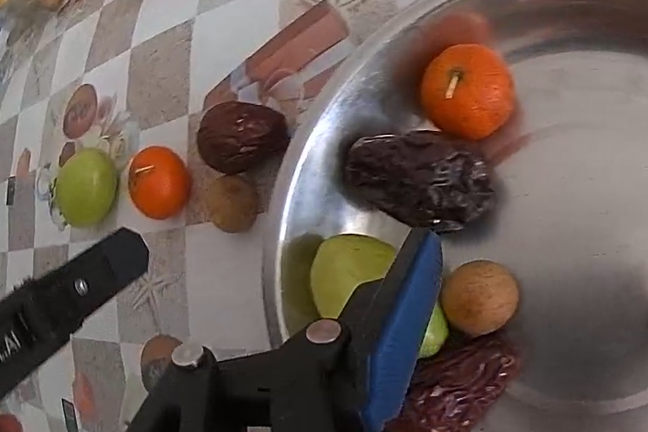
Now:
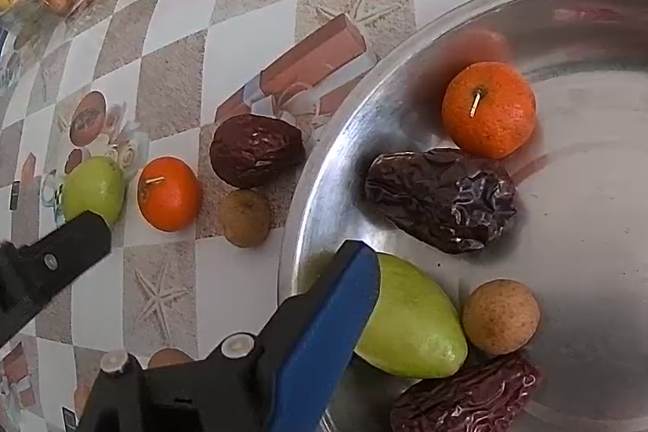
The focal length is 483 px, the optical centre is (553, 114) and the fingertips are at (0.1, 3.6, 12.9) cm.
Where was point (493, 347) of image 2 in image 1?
[472, 328]
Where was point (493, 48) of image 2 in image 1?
[473, 29]
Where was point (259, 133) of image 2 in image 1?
[244, 119]
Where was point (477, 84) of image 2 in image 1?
[454, 66]
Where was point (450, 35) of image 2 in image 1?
[428, 18]
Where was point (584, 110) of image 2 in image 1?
[564, 91]
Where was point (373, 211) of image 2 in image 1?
[354, 194]
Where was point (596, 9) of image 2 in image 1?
out of view
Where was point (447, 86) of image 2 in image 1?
[426, 68]
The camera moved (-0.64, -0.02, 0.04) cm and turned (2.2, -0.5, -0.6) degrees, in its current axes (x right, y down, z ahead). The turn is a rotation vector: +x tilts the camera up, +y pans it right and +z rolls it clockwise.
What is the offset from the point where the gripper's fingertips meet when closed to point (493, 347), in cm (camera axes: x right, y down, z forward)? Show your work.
Same point in image 1: (472, 328)
Lens distortion: too large to triangulate
Depth by eye: about 14.1 cm
Right of the camera: about -1.9 cm
Down from the camera: about 7.5 cm
From the fingertips = (right, down, depth) - fingertips = (-1.9, 7.5, 14.1) - (0.1, 3.6, 12.9) = (-2.0, 3.9, 1.2) cm
Between the fingers? no
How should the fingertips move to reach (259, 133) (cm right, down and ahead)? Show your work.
Same point in image 1: (244, 119)
Lens distortion: too large to triangulate
Depth by eye: about 17.0 cm
Right of the camera: about -12.0 cm
Down from the camera: about 0.8 cm
From the fingertips = (right, down, depth) - fingertips = (-12.0, 0.8, 17.0) - (0.1, 3.6, 12.9) = (-12.1, -2.8, 4.1) cm
Between the fingers? no
